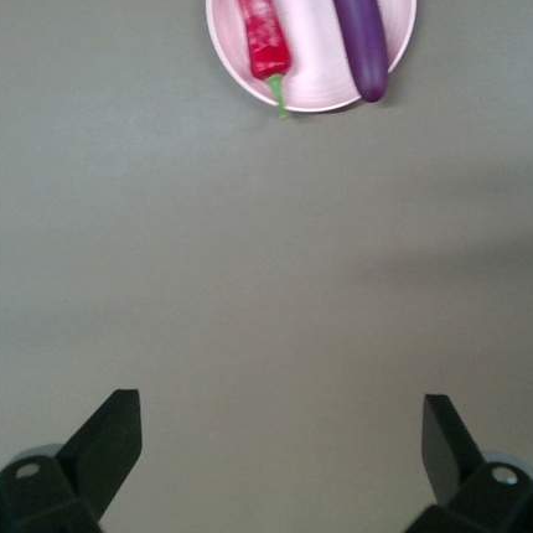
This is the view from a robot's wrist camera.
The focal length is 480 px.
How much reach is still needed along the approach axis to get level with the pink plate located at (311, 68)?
33.6 cm.
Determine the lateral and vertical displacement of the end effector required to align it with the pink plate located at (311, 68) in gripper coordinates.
0.9 cm to the right, then 20.6 cm up.
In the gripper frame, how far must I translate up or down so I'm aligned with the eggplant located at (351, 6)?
24.6 cm up.
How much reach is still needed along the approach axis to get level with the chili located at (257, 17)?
30.4 cm.
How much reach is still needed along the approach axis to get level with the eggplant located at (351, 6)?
28.2 cm.
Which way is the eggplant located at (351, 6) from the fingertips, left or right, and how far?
4.4 cm to the right.
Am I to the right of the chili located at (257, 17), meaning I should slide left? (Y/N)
Y.
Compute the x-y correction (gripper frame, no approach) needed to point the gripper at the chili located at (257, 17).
4.2 cm to the left, then 24.4 cm up.
